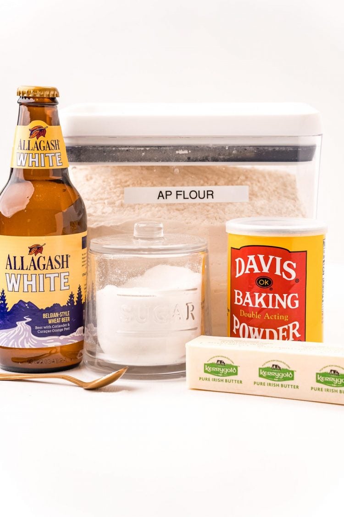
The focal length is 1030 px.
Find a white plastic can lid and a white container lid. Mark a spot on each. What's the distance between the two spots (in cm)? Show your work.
White plastic can lid: at (275, 226), depth: about 72.2 cm
White container lid: at (191, 119), depth: about 78.7 cm
Offset across the image: about 10.2 cm
Depth offset = 78.7 - 72.2 = 6.5 cm
Distance = sqrt(offset across the image^2 + depth offset^2) = sqrt(10.2^2 + 6.5^2) = 12.1 cm
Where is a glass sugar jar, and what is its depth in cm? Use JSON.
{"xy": [145, 301], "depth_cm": 71.6}
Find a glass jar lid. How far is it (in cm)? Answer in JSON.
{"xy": [147, 242], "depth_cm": 74.7}
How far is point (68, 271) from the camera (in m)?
0.735
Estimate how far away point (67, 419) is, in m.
0.661
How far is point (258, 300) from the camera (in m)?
0.729
